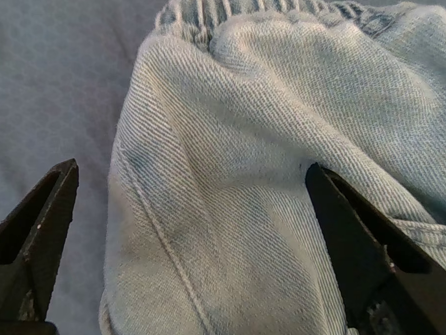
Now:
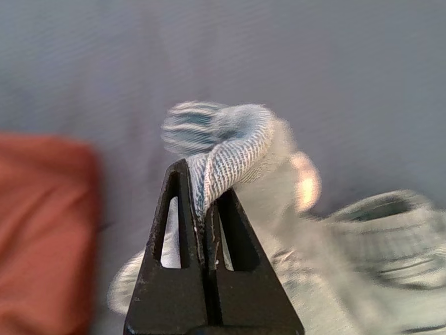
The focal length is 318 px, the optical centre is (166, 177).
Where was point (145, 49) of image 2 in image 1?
out of view
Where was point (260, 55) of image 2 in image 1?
out of view
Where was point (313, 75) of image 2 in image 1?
out of view
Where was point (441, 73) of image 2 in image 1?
out of view
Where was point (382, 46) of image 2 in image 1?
out of view
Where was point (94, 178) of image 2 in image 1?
out of view
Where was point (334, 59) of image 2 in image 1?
out of view
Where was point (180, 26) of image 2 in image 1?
out of view
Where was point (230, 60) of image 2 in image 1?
out of view
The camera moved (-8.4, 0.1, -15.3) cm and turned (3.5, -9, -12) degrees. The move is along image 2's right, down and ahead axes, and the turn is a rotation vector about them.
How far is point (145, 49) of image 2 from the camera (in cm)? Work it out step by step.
Match in image 1: out of view, so can't triangulate
Depth ≈ 34.5 cm
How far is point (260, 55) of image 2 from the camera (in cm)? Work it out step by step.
Match in image 1: out of view, so can't triangulate
Depth ≈ 34.4 cm
